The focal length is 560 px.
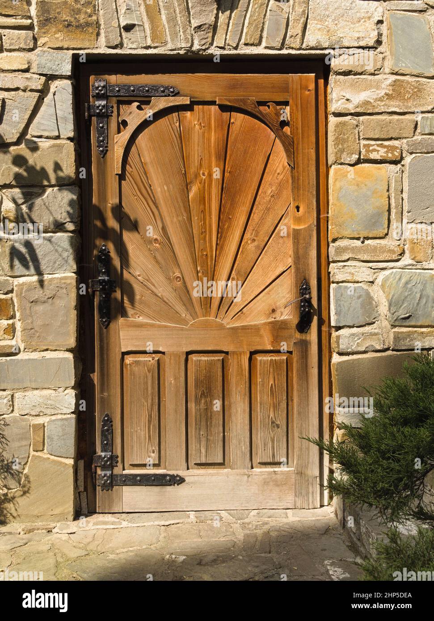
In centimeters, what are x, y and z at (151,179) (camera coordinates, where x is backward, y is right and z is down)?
(-308, -36, -72)

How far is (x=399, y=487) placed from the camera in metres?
2.39

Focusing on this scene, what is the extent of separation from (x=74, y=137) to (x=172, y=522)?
212 centimetres

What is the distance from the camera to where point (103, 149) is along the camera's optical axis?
3059 millimetres

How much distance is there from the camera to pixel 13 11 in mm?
2869

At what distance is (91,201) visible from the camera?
121 inches

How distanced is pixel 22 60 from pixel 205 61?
0.97 metres

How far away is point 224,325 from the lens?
10.2 ft

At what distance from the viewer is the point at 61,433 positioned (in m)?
2.91

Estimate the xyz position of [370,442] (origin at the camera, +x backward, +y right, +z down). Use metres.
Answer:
(-2.50, 0.69, 0.59)

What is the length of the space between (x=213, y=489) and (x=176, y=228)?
57.7 inches

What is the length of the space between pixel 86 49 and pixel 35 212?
90 cm

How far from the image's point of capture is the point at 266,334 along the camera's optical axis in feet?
10.2

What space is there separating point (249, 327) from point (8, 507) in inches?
63.0

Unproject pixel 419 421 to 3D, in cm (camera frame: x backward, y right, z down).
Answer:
(-252, 92, 51)

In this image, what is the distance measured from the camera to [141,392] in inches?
122

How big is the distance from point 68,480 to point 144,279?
1.15m

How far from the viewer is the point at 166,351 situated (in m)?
3.09
